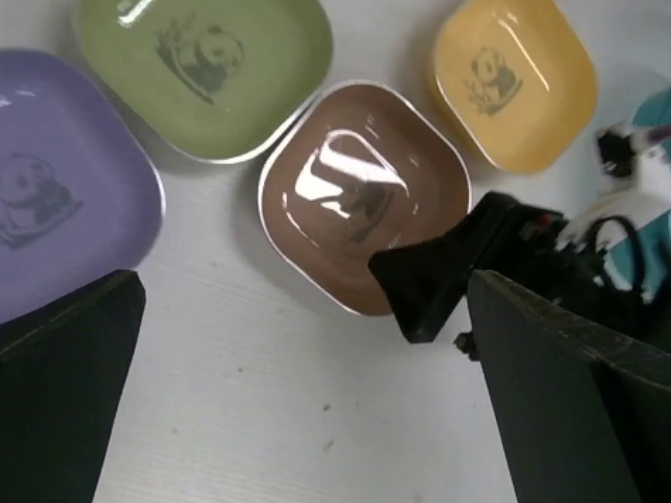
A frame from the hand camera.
Relative to the purple plate at <14, 190>, is steering to the left a move toward or away from it?
=> Toward.
Which direction, right or left, would a camera pan that heads away from the purple plate at <14, 190>?
=> Right.
